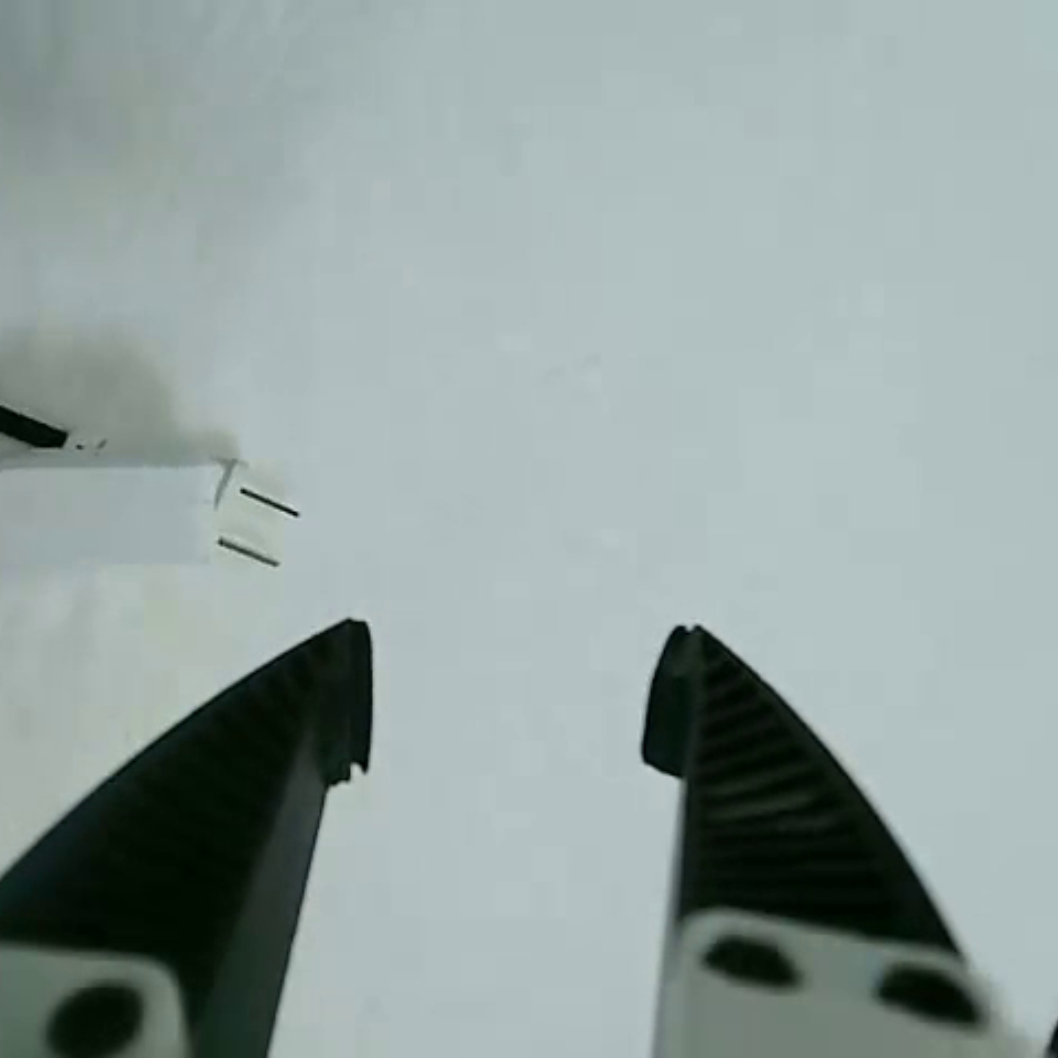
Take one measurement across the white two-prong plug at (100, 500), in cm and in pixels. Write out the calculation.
Physical size ≈ 2.5 cm
Edges: (100, 452), (100, 563)
Size in pixels = 563 - 452 = 111 px
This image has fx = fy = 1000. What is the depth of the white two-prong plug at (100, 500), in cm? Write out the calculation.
Distance = focal length * physical size / size in pixels = 1000 * 2.5 / 111 = 22.5 cm
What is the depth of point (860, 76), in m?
0.269
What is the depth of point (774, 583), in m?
0.293
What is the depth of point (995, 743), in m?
0.336
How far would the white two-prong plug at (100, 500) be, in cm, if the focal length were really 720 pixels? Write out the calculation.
Distance = focal length * physical size / size in pixels = 720 * 2.5 / 111 = 16.2 cm
